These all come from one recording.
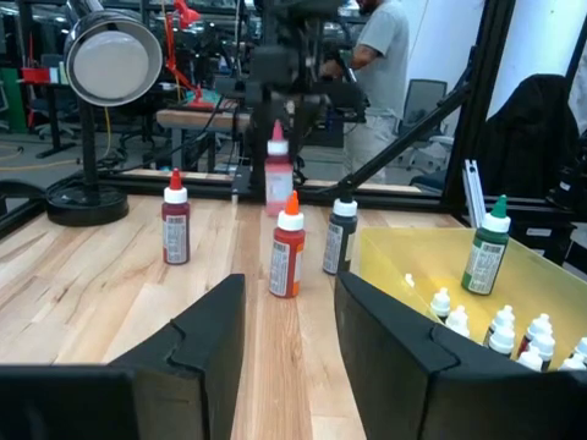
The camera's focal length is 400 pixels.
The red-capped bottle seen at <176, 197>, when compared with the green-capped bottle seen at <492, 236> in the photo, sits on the left.
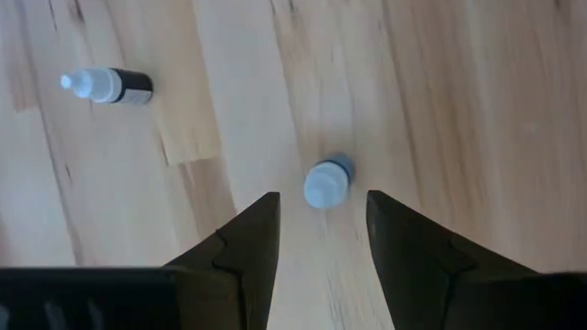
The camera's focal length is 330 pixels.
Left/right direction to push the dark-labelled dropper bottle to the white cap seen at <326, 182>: right.
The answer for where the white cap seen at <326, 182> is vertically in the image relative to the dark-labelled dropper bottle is down.
